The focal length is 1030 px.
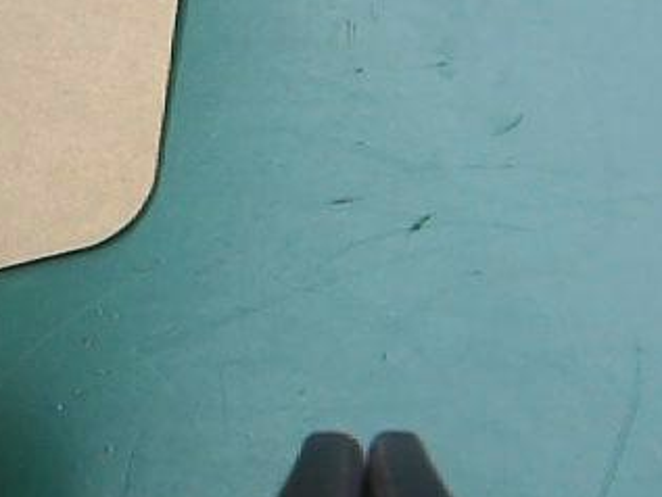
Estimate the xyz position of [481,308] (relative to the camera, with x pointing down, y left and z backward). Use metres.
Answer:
(0.013, -0.033, -0.227)

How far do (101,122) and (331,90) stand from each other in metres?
0.06

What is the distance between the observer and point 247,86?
24.7cm

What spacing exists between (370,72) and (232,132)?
3.6 centimetres

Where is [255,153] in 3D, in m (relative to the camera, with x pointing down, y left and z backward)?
(-0.022, 0.018, -0.242)

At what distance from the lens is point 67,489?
219 mm

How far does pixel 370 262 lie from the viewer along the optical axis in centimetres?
23.1

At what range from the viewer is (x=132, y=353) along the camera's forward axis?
228 mm

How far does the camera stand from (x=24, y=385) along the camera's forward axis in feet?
0.74

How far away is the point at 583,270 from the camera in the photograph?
22.8 centimetres

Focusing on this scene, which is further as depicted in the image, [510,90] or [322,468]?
[510,90]

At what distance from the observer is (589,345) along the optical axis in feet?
0.73

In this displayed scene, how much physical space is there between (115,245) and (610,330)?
112 mm

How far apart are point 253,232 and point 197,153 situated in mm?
24

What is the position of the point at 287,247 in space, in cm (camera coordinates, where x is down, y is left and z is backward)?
(0.0, 1.0, -23.4)

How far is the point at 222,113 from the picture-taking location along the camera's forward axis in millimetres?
245

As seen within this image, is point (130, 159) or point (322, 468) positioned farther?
point (130, 159)

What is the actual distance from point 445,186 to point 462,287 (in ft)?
0.08

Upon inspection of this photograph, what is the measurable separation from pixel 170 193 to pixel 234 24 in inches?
1.83

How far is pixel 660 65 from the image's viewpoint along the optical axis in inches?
9.57
